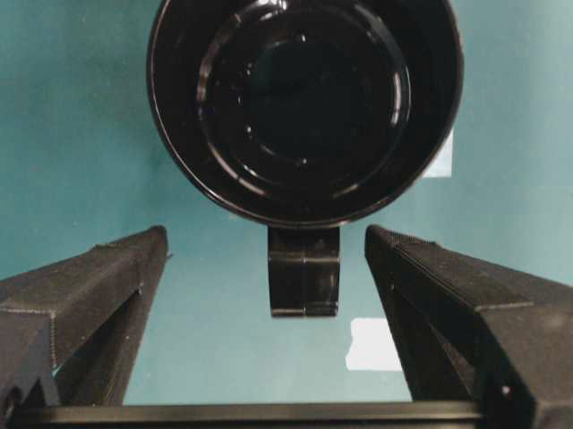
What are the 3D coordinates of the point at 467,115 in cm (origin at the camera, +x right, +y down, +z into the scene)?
(6.4, -3.2, 19.1)

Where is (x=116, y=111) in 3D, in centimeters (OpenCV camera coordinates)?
(-5.6, -3.5, 19.8)

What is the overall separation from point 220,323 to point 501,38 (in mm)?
136

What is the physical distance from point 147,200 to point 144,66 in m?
0.047

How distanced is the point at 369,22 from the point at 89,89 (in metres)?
0.098

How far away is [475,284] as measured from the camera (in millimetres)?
100

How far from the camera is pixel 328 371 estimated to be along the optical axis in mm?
198

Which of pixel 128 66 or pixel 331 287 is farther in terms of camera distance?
pixel 128 66

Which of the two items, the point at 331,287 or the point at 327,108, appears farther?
the point at 327,108

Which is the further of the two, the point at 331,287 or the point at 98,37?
the point at 98,37

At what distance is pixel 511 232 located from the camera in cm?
19.3

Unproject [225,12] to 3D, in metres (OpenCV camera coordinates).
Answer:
(-0.015, -0.058, 0.167)

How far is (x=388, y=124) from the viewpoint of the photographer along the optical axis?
17.5cm

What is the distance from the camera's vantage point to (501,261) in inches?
7.61

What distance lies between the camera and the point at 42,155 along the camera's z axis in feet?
0.658

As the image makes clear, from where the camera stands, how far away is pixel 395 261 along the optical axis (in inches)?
5.20

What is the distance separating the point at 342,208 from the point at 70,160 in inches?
4.28

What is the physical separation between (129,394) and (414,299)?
0.126 metres

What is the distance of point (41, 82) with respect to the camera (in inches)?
7.84

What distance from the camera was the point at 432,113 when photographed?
0.469 feet

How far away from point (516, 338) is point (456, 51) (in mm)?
71
